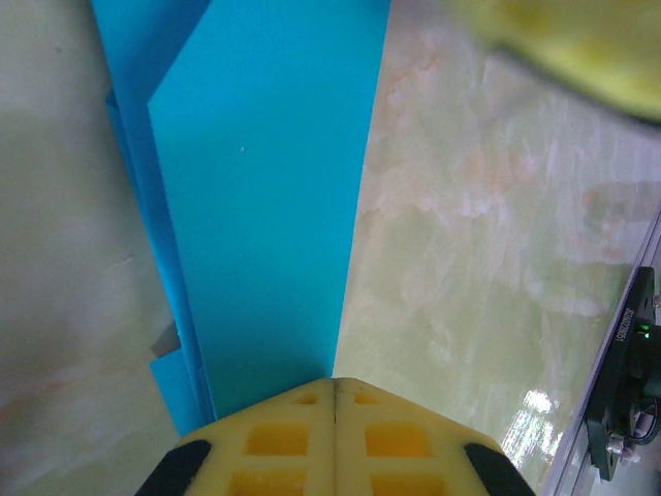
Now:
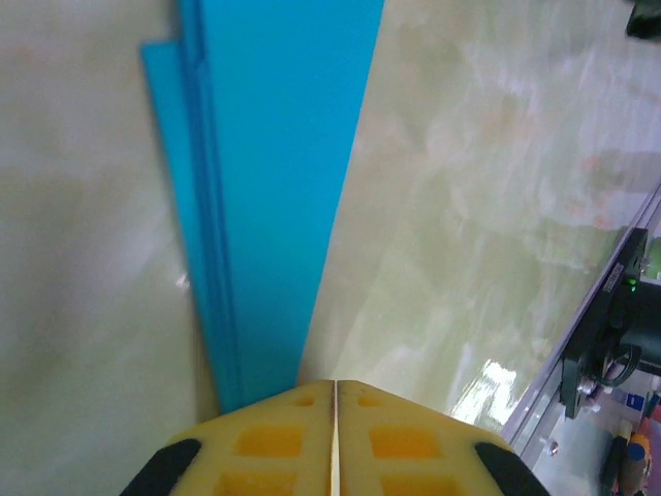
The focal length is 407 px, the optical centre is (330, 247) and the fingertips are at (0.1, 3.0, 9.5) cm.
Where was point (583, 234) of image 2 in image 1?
[590, 269]
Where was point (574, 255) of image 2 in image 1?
[584, 296]
